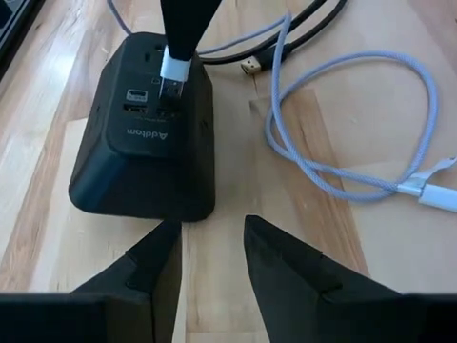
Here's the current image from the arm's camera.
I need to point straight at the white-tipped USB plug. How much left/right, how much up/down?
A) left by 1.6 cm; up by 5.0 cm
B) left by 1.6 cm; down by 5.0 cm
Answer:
A) left by 1.6 cm; up by 5.0 cm
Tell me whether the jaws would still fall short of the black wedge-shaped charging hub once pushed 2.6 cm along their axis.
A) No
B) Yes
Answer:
B) Yes
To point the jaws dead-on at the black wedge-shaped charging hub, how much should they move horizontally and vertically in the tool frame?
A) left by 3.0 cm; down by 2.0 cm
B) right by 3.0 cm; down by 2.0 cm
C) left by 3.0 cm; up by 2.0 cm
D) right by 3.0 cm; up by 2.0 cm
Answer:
C) left by 3.0 cm; up by 2.0 cm
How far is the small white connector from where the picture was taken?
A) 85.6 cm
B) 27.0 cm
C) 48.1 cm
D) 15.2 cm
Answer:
D) 15.2 cm
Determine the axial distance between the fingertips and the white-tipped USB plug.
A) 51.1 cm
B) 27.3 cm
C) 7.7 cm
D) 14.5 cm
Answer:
C) 7.7 cm
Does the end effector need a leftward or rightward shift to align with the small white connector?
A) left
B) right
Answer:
B) right
